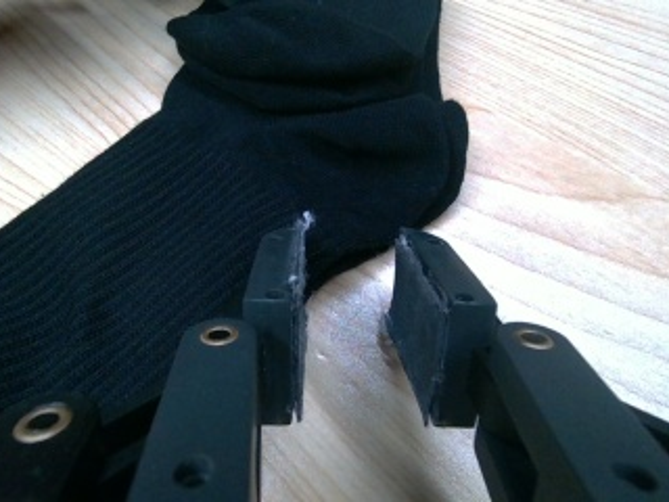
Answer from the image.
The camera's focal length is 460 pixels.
Question: What distance is point (578, 318) from the camera at in mm? Tell me briefly.
Answer: 108 mm from the camera.

Question: What's the distance from my viewpoint to point (446, 237) in mm? Tell me briefly.
Answer: Roughly 111 mm.

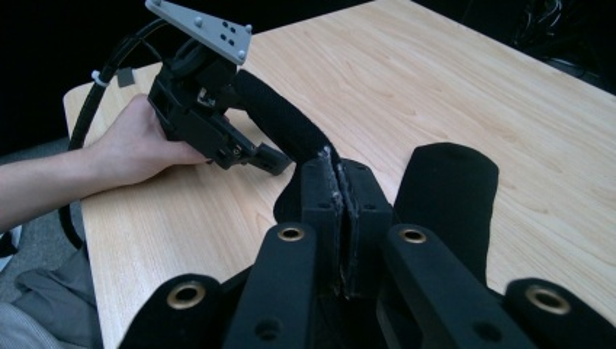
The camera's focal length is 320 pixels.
Question: What distance is point (179, 131) from the camera at in mm? Tell me briefly.
Answer: 261 mm from the camera.

Question: What's the distance from my viewpoint to point (424, 89) in mm? Tell me briefly.
Answer: Roughly 411 mm.

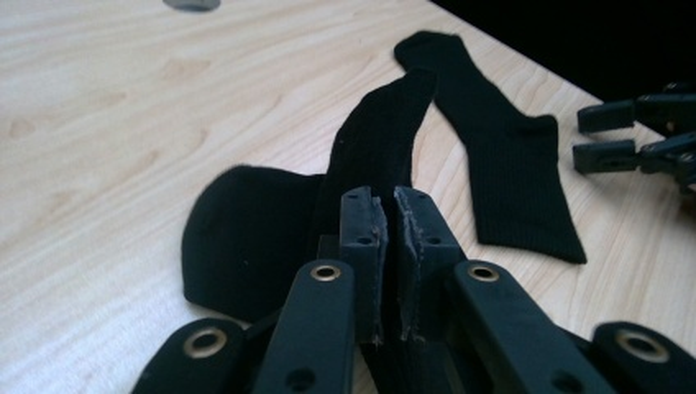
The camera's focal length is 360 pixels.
Question: What distance is point (632, 107) from the camera at in mm? Tell me briefly.
Answer: 299 mm from the camera.

Question: What's the distance from my viewpoint to point (473, 209) in mm? Tell me briefly.
Answer: Roughly 234 mm.

